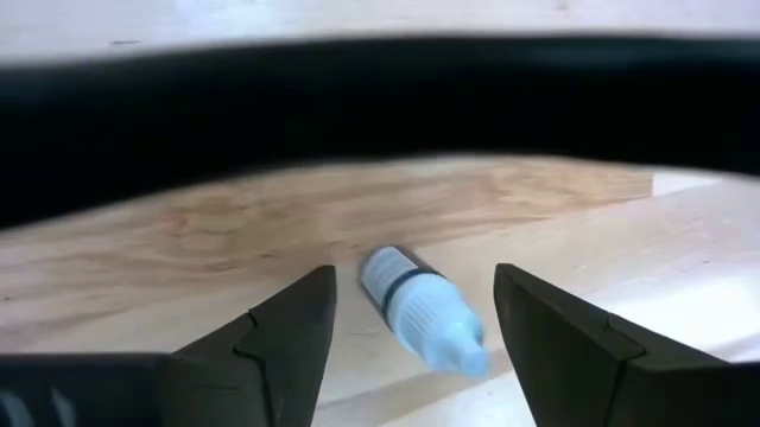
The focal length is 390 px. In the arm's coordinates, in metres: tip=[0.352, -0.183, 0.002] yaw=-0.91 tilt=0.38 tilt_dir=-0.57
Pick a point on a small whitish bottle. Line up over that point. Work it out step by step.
Small whitish bottle: at (436, 326)
Spot straight below the gripper: (418, 284)
Offset right in the picture ≈ -0.011 m, after correcting for the viewing angle (in raw pixels, the point is right of the landing spot)
Offset up in the picture ≈ 0.004 m
Picture right, in the arm's axes = (cos(yaw), sin(yaw)) = (cos(-0.91), sin(-0.91)) = (0.614, -0.790)
Picture up, in the arm's axes = (-sin(yaw), cos(yaw)) = (0.790, 0.614)
Move = offset right · picture right + offset up · picture up = -0.011 · (0.614, -0.790) + 0.004 · (0.790, 0.614) = (-0.004, 0.011) m
Target = tip + move = (0.352, -0.183) + (-0.004, 0.011) = (0.348, -0.172) m
Length of the move = √((-0.004)² + 0.011²) = 0.012 m
Lined up before moving (within 0.02 m)? 0.012 < 0.02, so yes
